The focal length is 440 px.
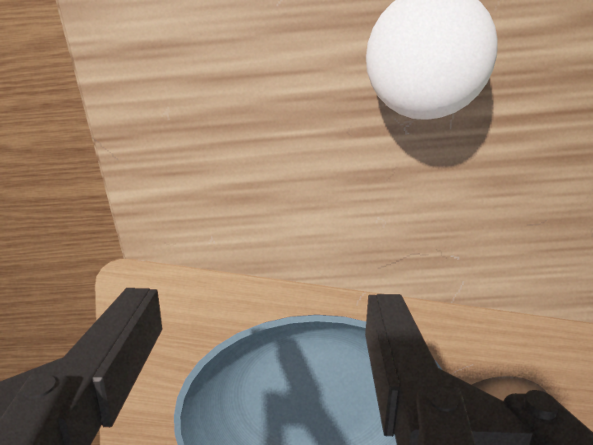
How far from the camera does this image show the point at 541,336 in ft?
0.677

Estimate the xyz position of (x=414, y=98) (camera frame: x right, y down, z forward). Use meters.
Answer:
(0.035, -0.037, 0.132)

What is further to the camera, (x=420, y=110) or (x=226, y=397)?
(x=226, y=397)

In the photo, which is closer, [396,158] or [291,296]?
[396,158]

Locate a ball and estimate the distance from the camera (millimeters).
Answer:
[431, 55], 123 millimeters

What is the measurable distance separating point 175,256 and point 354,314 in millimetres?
85

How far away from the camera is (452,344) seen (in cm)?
20.9

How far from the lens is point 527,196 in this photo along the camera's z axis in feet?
0.591

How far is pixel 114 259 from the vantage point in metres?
1.159

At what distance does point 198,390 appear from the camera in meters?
0.196

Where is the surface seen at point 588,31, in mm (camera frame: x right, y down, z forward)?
(103, -68, 156)

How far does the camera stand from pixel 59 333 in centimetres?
125.5

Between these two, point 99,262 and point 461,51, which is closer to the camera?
point 461,51

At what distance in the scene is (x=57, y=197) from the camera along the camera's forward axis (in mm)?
1092

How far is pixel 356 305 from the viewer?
20.1cm

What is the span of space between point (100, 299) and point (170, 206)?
0.192 feet

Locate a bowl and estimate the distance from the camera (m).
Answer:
(284,387), 0.215 m

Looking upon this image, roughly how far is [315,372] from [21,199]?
113.2cm

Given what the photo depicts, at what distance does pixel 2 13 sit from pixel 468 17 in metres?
1.118
